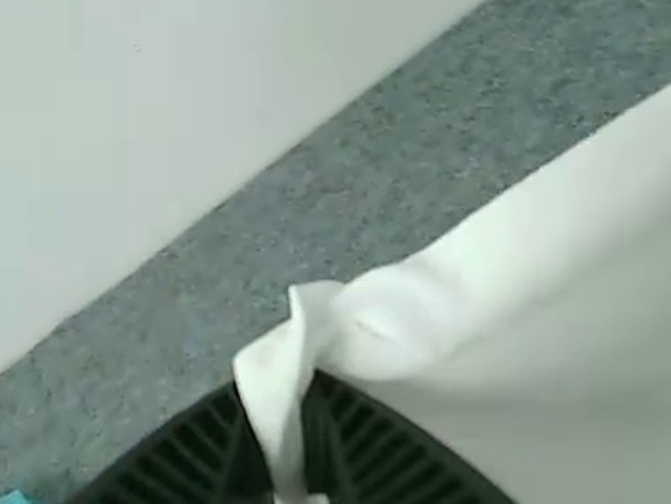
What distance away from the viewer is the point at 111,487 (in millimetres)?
101

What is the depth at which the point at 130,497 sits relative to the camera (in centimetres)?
10.0

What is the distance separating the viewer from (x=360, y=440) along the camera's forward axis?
11.3 cm

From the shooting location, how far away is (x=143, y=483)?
0.10 metres

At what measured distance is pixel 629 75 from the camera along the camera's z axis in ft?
1.39

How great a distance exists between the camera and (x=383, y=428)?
4.56 inches

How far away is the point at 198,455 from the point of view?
11.2cm

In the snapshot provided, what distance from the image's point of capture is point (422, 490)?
0.10 meters
